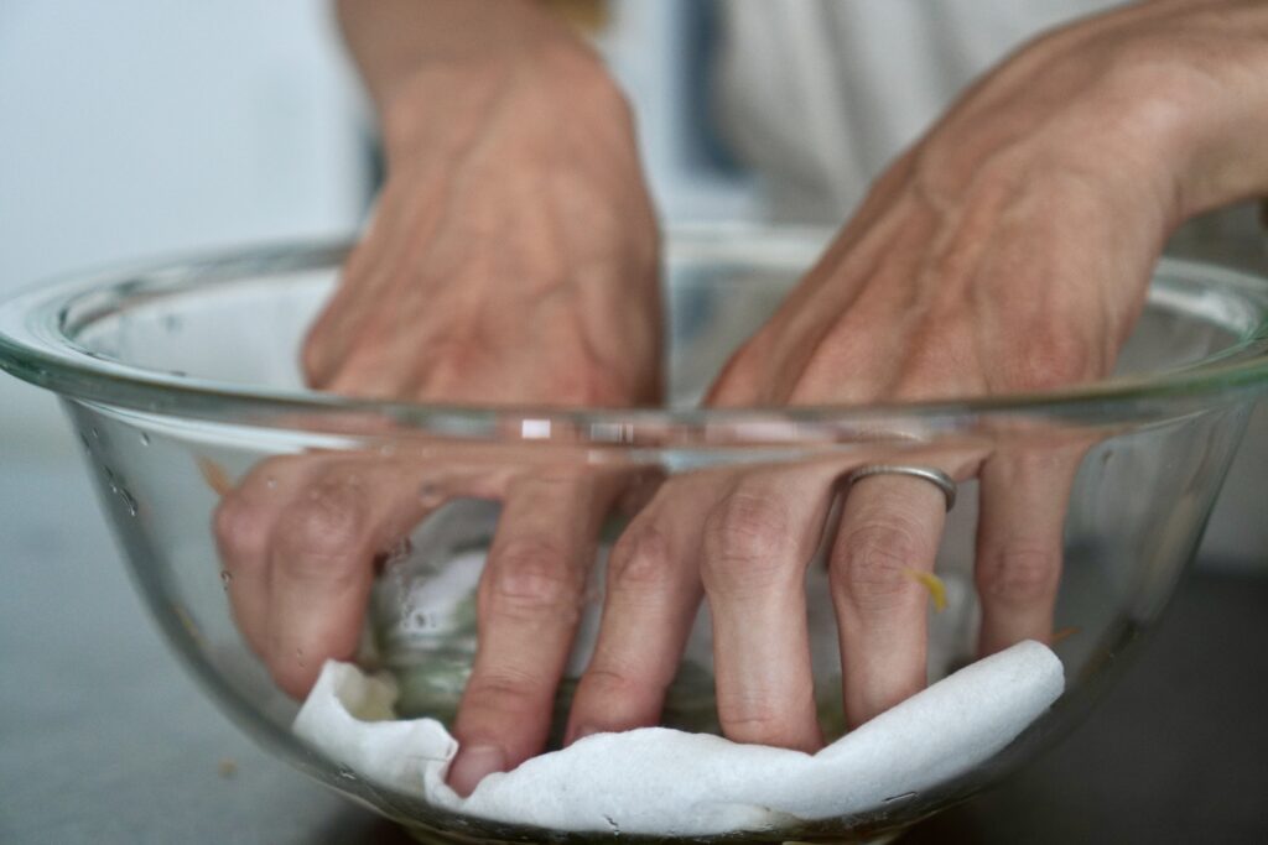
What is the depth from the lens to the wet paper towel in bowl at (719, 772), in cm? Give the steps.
Edges: (293, 733), (1049, 709)
True size across the line of sight ~ 14.4 cm
Apparent size = sqrt((1049 - 293)**2 + (733 - 709)**2) = 756 px
Focal length ~ 2820 px
Depth = focal length * true size / apparent size = 2820 * 14.4 / 756 = 53.7 cm
